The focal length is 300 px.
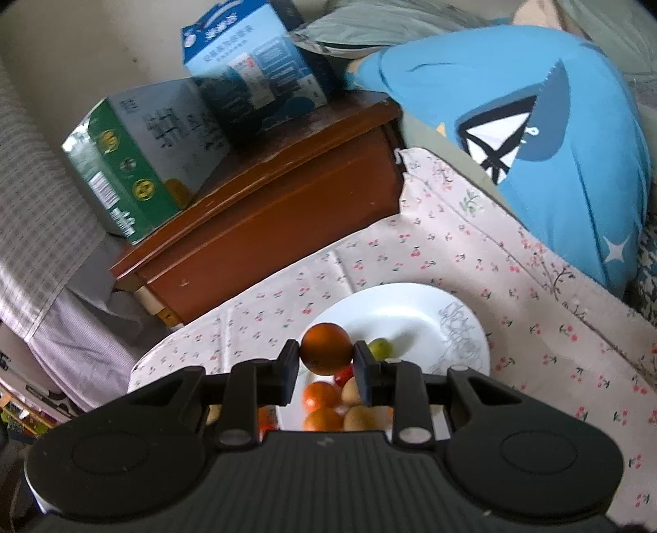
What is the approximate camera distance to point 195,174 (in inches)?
16.95

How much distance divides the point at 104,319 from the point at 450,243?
2.236ft

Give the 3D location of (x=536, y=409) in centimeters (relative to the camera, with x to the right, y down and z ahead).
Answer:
(5.2, 3.3, 5.6)

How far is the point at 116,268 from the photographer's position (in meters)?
0.40

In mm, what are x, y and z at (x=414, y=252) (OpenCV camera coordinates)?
(113, -29, 369)

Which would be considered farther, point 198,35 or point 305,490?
point 198,35

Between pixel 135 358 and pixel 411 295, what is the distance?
24.38 inches

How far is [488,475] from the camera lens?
1.61 inches

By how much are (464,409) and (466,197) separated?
248 millimetres

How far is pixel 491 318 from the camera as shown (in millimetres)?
256

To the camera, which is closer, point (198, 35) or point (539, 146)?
point (539, 146)

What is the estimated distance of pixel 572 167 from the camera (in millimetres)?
119

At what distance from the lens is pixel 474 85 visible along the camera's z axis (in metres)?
0.17

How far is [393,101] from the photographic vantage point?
13.09 inches

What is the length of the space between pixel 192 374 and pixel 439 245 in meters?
0.33

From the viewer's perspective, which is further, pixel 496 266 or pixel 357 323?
pixel 357 323

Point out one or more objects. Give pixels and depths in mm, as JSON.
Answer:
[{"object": "plate", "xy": [415, 312], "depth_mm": 296}]

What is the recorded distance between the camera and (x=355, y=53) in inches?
14.83
